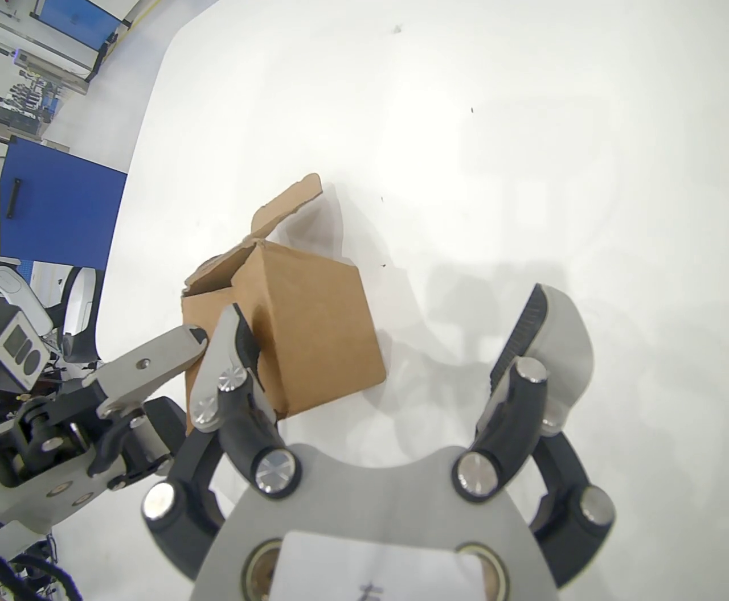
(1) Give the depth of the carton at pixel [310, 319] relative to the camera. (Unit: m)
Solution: 0.140 m
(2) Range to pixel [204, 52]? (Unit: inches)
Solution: 14.7 in
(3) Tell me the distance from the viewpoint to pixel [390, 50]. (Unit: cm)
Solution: 20.6 cm
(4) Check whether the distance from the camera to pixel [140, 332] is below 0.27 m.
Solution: no
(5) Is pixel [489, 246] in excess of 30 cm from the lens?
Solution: no
